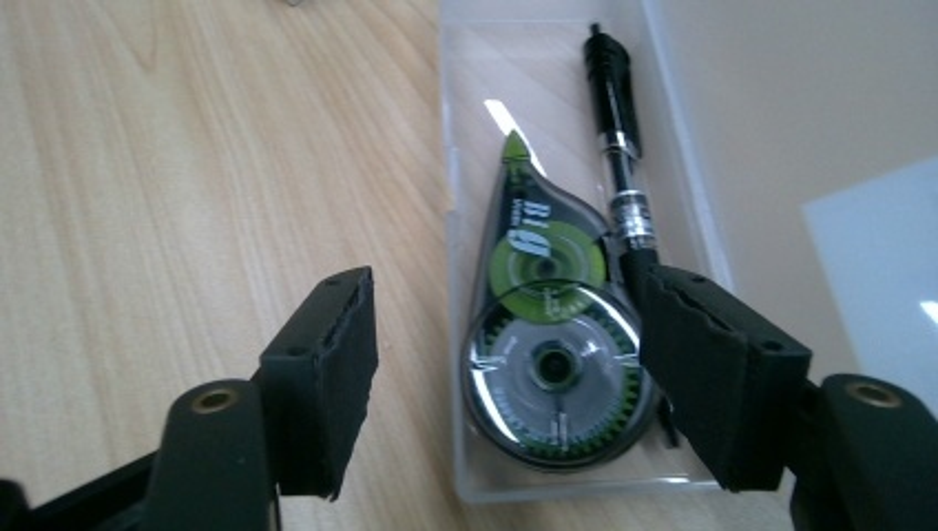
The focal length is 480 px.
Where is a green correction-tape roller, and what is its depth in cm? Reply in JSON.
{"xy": [558, 386], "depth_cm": 12.4}
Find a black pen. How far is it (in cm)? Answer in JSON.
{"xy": [607, 56], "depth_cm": 17.0}
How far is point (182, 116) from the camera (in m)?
0.169
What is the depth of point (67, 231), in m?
0.151
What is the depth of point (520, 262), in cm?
13.7
